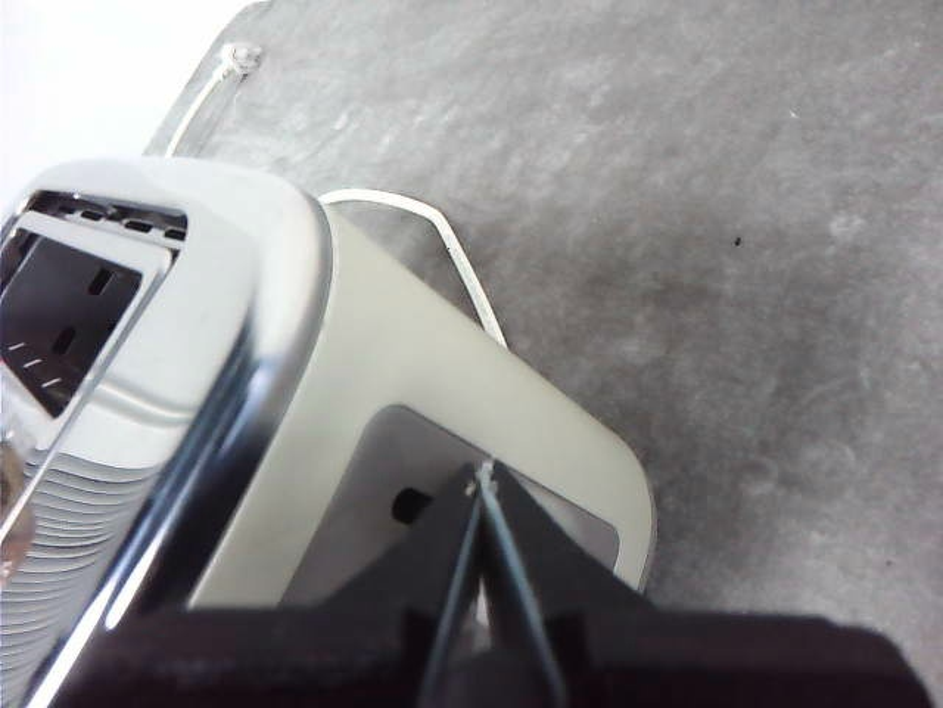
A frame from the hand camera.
- the single point near (481,481) distance from viewpoint: 12.0 cm.
